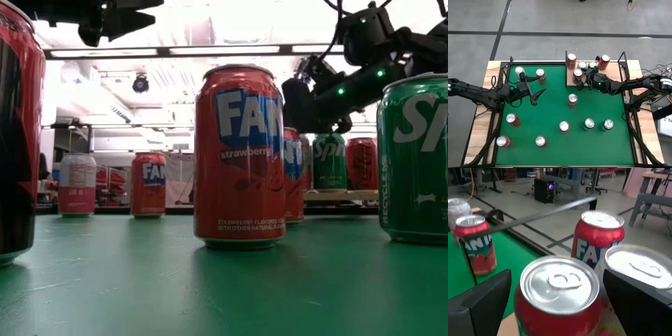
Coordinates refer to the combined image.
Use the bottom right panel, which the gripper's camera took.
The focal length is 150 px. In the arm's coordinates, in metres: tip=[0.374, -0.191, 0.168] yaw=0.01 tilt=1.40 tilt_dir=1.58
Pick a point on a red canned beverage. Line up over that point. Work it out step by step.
Red canned beverage: at (558, 296)
Spot straight below the gripper: (561, 276)
Error right in the picture ≈ -0.004 m
Error up in the picture ≈ -0.023 m
Picture right, in the arm's axes = (cos(yaw), sin(yaw)) = (cos(0.01), sin(0.01)) = (1.000, 0.010)
Picture up, in the arm's axes = (-sin(yaw), cos(yaw)) = (-0.010, 1.000)
Move = error right * picture right + error up * picture up = -0.004 * (1.000, 0.010) + (-0.023) * (-0.010, 1.000) = (-0.004, -0.023) m
Goal = tip + move = (0.374, -0.191) + (-0.004, -0.023) = (0.370, -0.214) m
Distance to move = sqrt((-0.004)^2 + (-0.023)^2) = 0.023 m
Lined up before the move (within 0.02 m)? 0.023 >= 0.02, so no
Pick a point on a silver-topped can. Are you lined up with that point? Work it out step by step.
Silver-topped can: at (643, 273)
Spot straight below the gripper: (561, 276)
Error right in the picture ≈ 0.060 m
Error up in the picture ≈ 0.002 m
Picture right, in the arm's axes = (cos(yaw), sin(yaw)) = (cos(0.01), sin(0.01)) = (1.000, 0.010)
Picture up, in the arm's axes = (-sin(yaw), cos(yaw)) = (-0.010, 1.000)
Move = error right * picture right + error up * picture up = 0.060 * (1.000, 0.010) + 0.002 * (-0.010, 1.000) = (0.060, 0.003) m
Goal = tip + move = (0.374, -0.191) + (0.060, 0.003) = (0.434, -0.188) m
Distance to move = sqrt(0.060^2 + 0.003^2) = 0.060 m
Lined up (within 0.02 m)? 0.060 >= 0.02, so no
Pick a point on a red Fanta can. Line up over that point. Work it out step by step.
Red Fanta can: at (596, 238)
Spot straight below the gripper: (561, 276)
Error right in the picture ≈ 0.049 m
Error up in the picture ≈ 0.080 m
Picture right, in the arm's axes = (cos(yaw), sin(yaw)) = (cos(0.01), sin(0.01)) = (1.000, 0.010)
Picture up, in the arm's axes = (-sin(yaw), cos(yaw)) = (-0.010, 1.000)
Move = error right * picture right + error up * picture up = 0.049 * (1.000, 0.010) + 0.080 * (-0.010, 1.000) = (0.048, 0.080) m
Goal = tip + move = (0.374, -0.191) + (0.048, 0.080) = (0.422, -0.111) m
Distance to move = sqrt(0.048^2 + 0.080^2) = 0.093 m
Lined up before the move (within 0.02 m)? 0.093 >= 0.02, so no
